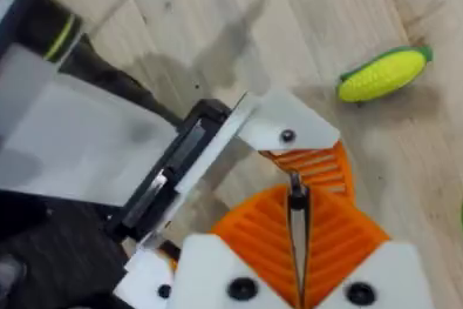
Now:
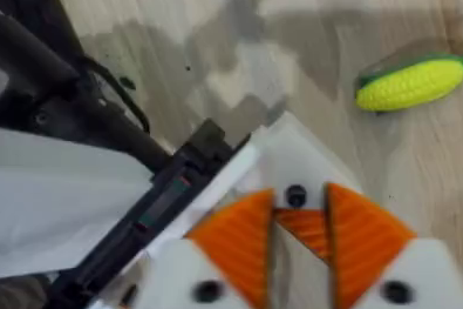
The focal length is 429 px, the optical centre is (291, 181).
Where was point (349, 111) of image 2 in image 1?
[335, 107]
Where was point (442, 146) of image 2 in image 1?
[418, 127]
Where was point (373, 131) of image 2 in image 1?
[357, 121]
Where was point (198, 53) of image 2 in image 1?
[204, 74]
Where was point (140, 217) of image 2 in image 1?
[170, 159]
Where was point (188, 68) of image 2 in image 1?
[197, 86]
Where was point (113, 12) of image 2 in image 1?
[133, 48]
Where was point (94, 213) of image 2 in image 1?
[137, 152]
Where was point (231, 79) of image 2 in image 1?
[232, 92]
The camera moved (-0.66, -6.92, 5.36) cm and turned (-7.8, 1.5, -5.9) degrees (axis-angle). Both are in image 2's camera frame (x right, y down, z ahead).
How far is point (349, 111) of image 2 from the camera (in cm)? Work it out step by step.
In image 1: (335, 107)
Lens distortion: small
With the camera's turn undone = (335, 107) rotated by (7.8, -1.5, 5.9) degrees = (336, 50)
Disparity in y = 50 - 111 = -61 px
Pixels from centre = 50 - 181 = -131 px
Depth = (focal length · move down - pixels from centre · move ahead) / disparity = (429 · (-6.92) - (-131) · 5.36) / (-61) = (-2968.68 - (-702.16)) / (-61) = -2266.52 / (-61) = 37.2 cm
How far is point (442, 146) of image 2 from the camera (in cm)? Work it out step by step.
In image 1: (418, 127)
Lens distortion: small
With the camera's turn undone = (418, 127) rotated by (7.8, -1.5, 5.9) degrees = (417, 80)
Disparity in y = 80 - 146 = -66 px
Pixels from centre = 80 - 181 = -101 px
Depth = (focal length · move down - pixels from centre · move ahead) / disparity = (429 · (-6.92) - (-101) · 5.36) / (-66) = (-2968.68 - (-541.36)) / (-66) = -2427.32 / (-66) = 36.8 cm
